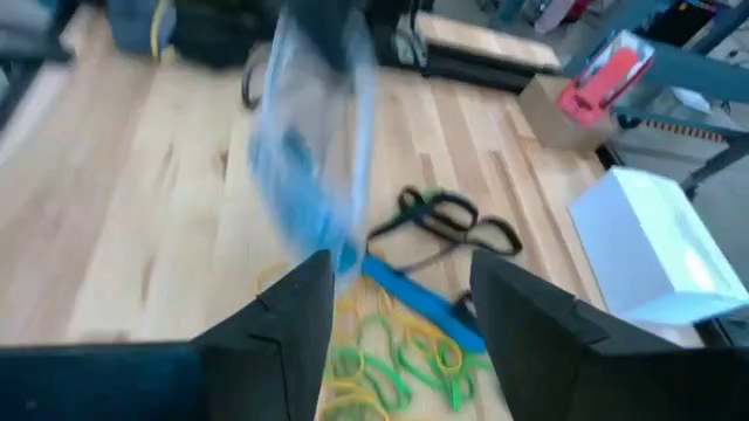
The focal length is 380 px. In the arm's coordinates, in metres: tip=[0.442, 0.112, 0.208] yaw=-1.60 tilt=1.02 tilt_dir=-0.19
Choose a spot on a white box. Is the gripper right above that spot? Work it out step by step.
White box: at (670, 282)
Spot straight below the gripper: (313, 406)
Offset right in the image ≈ 0.321 m
Offset up in the image ≈ 0.109 m
Image right, in the arm's axes = (cos(yaw), sin(yaw)) = (cos(-1.60), sin(-1.60)) = (-0.029, -1.000)
Image up, in the arm's axes = (-sin(yaw), cos(yaw)) = (1.000, -0.029)
Move = offset right · image right + offset up · image up = 0.321 · (-0.029, -1.000) + 0.109 · (1.000, -0.029) = (0.100, -0.324) m
Goal = tip + move = (0.442, 0.112) + (0.100, -0.324) = (0.542, -0.212) m
Distance to move = √(0.100² + (-0.324)²) = 0.339 m
Lined up (within 0.02 m)? 0.339 ≥ 0.02, so no
